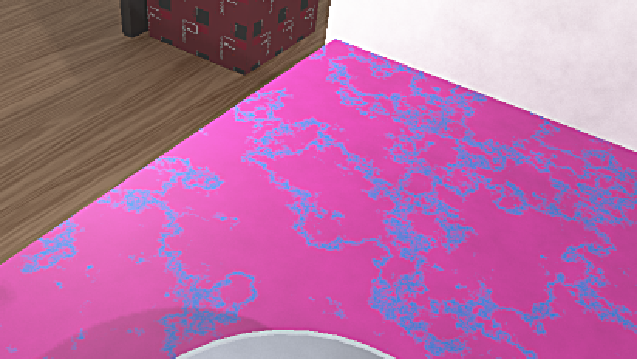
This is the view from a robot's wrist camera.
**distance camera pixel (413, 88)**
About 641 millimeters from the camera.

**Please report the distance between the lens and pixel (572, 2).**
It's 563 millimeters away.

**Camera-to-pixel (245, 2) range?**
Around 1982 millimeters.

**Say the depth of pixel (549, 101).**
Looks like 619 millimeters.

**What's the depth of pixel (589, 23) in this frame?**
564 millimeters.

